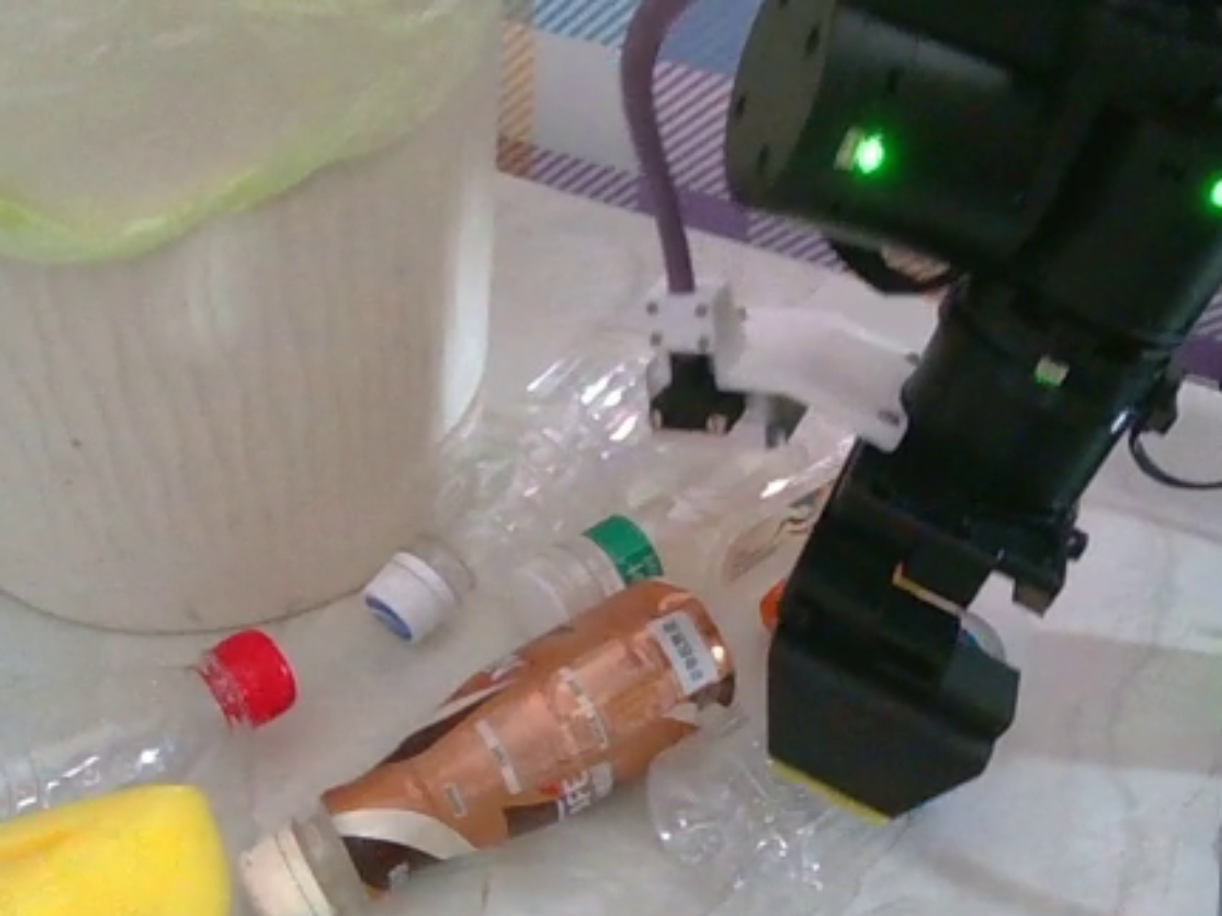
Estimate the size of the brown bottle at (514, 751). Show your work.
True size ≈ 16.1 cm
Edge pixels: (259, 905), (717, 630)
Size in the image = sqrt((717 - 259)^2 + (905 - 630)^2) = 534 px
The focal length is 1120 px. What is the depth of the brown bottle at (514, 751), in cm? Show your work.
Depth = focal length * true size / size in the image = 1120 * 16.1 / 534 = 33.8 cm
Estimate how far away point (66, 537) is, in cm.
38.5
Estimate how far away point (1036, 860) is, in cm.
40.0
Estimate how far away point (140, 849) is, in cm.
8.2
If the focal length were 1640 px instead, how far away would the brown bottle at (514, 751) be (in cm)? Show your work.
Depth = focal length * true size / size in the image = 1640 * 16.1 / 534 = 49.4 cm
